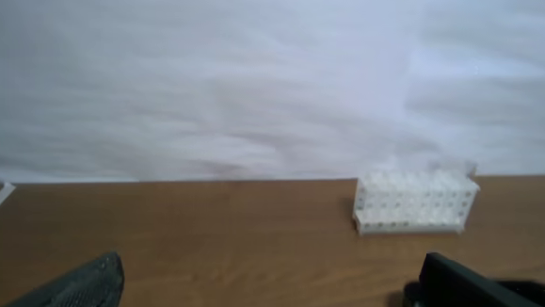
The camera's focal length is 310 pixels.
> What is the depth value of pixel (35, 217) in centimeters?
~54.2 cm
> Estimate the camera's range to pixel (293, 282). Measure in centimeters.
~41.6 cm
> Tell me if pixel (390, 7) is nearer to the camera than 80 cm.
yes
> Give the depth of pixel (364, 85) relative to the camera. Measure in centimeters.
~59.0 cm
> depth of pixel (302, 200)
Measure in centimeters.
~60.0 cm
